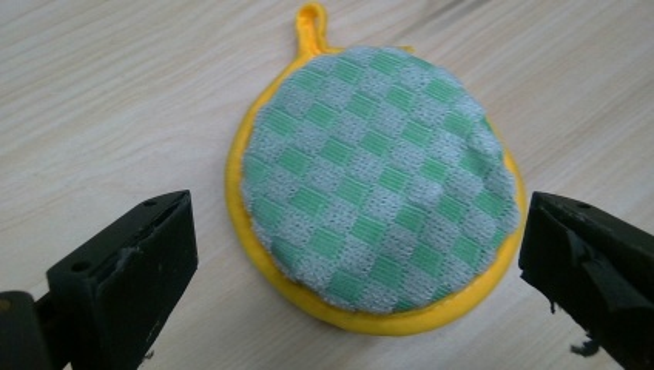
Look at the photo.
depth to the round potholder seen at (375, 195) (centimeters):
12.5
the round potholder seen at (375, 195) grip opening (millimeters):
120
